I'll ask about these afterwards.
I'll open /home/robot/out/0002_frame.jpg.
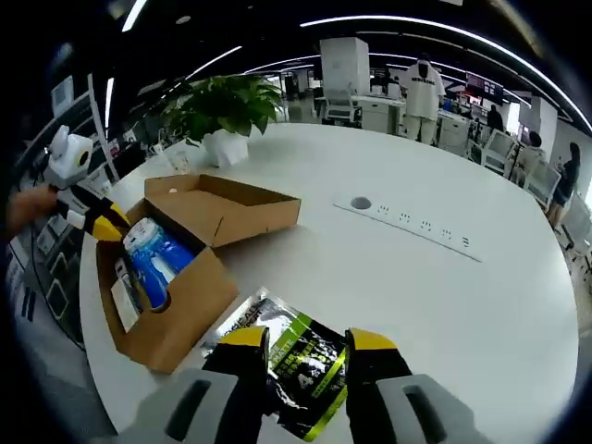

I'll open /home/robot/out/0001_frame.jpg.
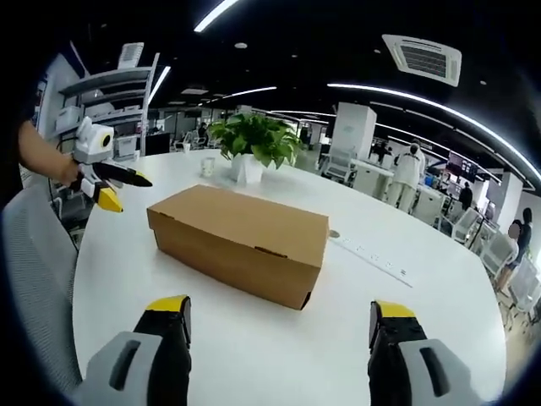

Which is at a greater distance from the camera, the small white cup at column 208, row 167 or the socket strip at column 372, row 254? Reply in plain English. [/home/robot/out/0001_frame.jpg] The small white cup.
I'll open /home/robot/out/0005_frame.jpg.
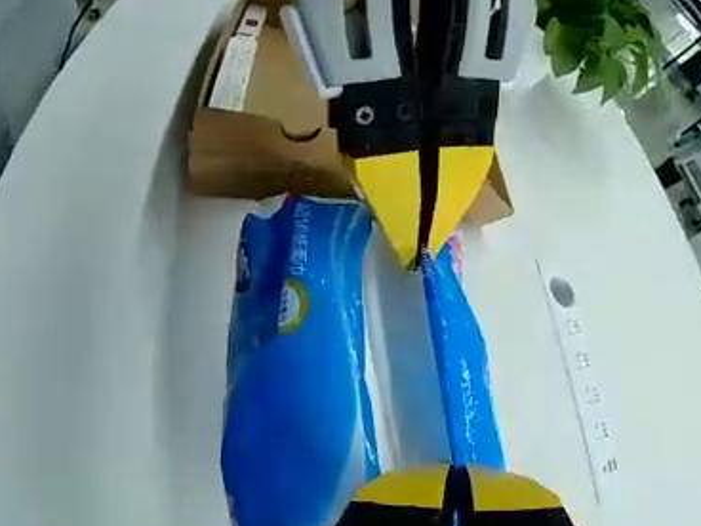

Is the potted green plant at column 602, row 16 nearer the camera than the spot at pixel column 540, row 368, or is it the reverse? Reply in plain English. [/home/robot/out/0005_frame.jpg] The nearer one is the spot at pixel column 540, row 368.
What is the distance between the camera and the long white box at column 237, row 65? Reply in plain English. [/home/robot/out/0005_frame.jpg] 308mm or so.
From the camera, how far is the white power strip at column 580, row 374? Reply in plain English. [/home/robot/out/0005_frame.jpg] Somewhere near 373mm.
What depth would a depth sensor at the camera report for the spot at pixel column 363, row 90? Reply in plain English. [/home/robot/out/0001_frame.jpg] It's about 3419mm away.
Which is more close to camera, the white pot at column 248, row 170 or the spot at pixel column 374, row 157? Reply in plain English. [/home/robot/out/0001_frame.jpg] The nearer one is the white pot at column 248, row 170.
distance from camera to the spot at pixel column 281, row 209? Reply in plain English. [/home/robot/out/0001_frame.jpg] The camera is 322mm from the spot at pixel column 281, row 209.
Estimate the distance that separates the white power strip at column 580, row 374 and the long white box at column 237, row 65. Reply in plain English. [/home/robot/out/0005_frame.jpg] Roughly 459mm in a straight line.
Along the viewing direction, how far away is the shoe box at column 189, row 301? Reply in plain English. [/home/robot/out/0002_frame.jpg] It's roughly 166mm from the lens.
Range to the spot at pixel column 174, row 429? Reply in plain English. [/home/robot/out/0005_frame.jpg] 229mm, roughly.
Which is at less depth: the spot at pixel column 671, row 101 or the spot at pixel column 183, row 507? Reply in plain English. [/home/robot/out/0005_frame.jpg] The spot at pixel column 183, row 507, by the look of it.
